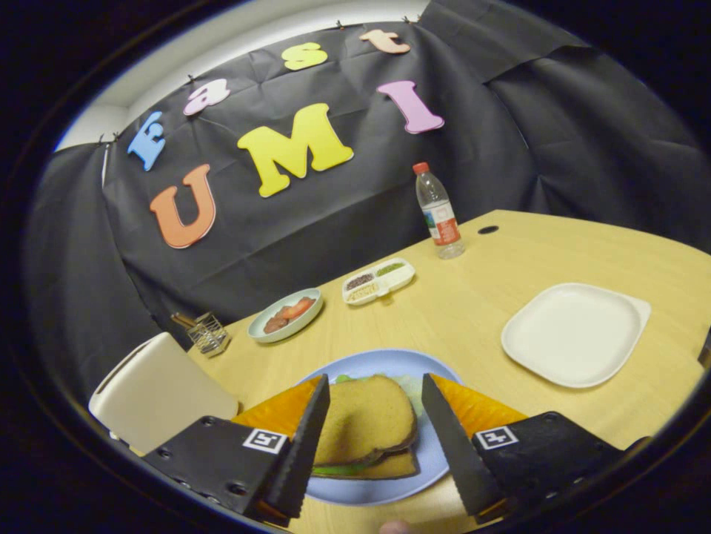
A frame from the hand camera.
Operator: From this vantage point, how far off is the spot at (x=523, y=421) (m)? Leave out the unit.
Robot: 0.057
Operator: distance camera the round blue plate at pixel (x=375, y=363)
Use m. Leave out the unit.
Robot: 0.252
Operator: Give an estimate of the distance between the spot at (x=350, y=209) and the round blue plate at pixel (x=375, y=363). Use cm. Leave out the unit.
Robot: 63.8
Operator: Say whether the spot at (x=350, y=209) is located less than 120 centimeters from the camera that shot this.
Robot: yes
